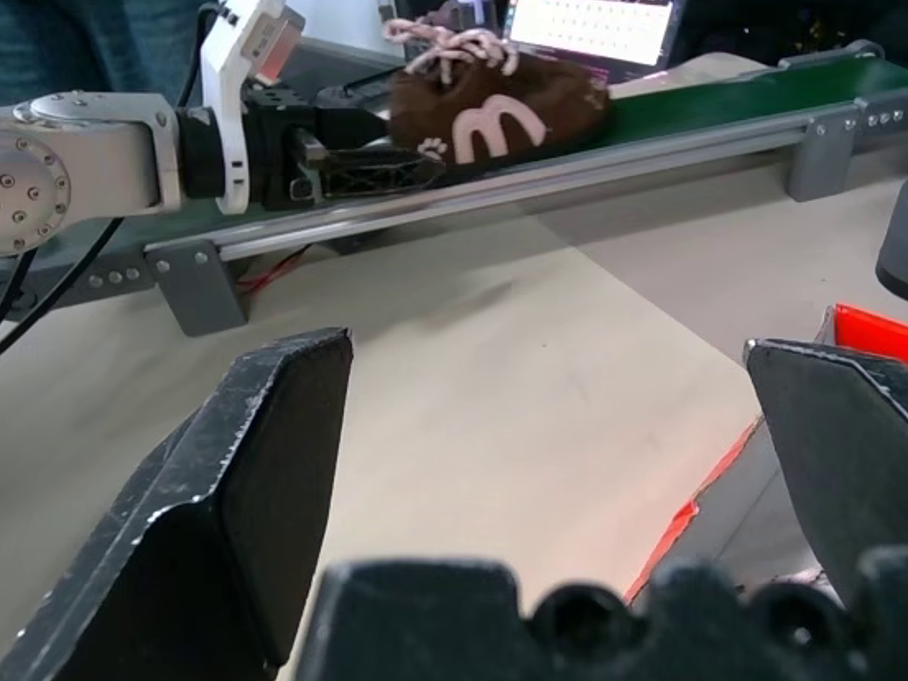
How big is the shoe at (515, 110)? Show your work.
Real span ≈ 14.4 cm
Opposite edges: (391, 94), (605, 122)
Span in pixels = √((605 − 391)² + (122 − 94)²) = 216 px
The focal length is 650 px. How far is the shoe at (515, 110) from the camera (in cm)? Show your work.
Distance from the camera = focal length × real span / span in pixels = 650 × 14.4 / 216 = 43.3 cm
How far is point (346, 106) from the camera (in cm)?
39.0
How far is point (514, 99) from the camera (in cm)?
41.4
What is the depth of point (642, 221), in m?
0.504
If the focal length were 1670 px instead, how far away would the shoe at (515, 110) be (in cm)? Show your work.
Distance from the camera = focal length × real span / span in pixels = 1670 × 14.4 / 216 = 111.3 cm
